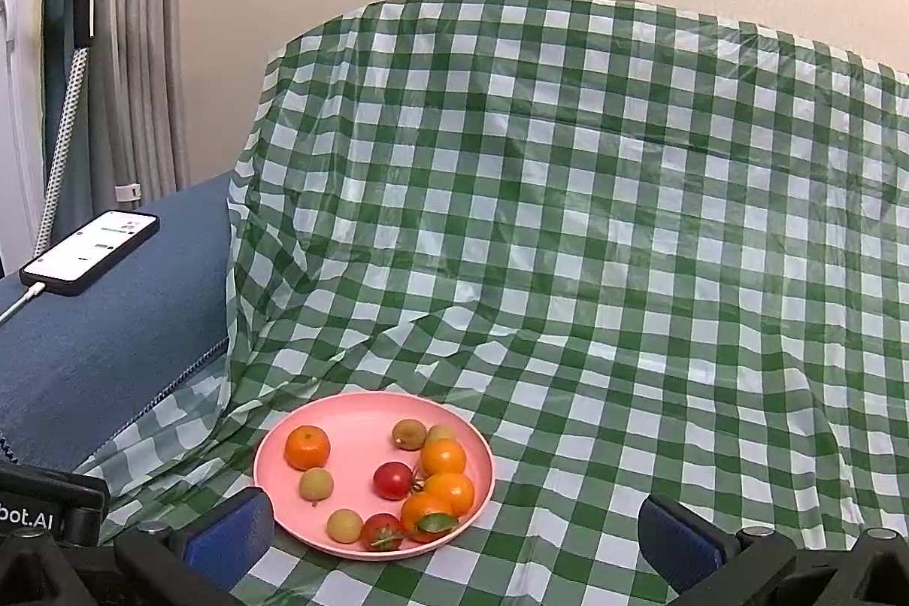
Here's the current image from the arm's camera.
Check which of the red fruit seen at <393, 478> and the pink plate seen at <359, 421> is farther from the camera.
pink plate
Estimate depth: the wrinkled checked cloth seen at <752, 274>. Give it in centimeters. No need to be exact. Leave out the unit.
65
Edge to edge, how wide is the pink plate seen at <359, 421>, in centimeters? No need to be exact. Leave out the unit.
19
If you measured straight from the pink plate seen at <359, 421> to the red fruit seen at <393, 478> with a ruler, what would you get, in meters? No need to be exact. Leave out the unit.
0.10
